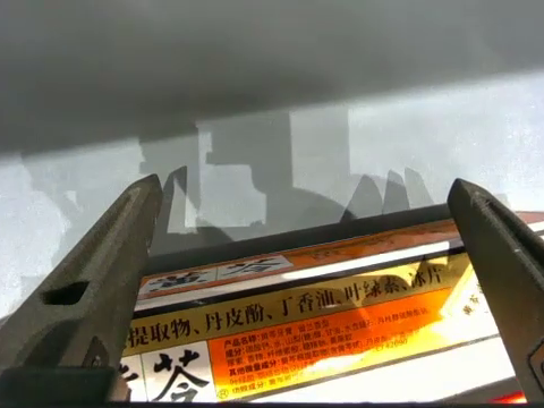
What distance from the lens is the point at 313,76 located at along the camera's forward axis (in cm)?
17.2

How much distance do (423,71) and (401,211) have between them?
6.8cm

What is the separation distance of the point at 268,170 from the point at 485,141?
0.10m

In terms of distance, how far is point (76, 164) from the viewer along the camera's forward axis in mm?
157

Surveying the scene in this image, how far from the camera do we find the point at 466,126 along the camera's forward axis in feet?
0.56

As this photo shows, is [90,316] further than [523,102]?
No

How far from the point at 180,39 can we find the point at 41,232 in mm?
103

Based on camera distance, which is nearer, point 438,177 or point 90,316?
point 90,316

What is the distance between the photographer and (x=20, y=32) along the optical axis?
16.8 centimetres

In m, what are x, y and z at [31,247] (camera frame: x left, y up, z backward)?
(0.095, -0.017, -0.148)

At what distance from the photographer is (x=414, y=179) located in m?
0.17

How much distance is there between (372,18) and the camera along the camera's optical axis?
0.18 metres

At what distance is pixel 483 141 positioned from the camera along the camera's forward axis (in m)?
0.17

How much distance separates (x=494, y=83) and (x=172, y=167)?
15.7cm

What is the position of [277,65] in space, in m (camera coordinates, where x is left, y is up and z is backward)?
(-0.003, 0.064, -0.173)

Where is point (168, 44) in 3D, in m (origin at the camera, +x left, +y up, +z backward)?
(0.047, 0.072, -0.172)

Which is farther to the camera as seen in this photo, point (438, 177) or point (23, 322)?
point (438, 177)

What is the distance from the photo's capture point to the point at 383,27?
18.1 cm

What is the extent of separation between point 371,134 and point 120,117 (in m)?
0.11

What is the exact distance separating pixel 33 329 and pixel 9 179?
10.6 cm

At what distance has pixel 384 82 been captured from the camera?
0.572ft
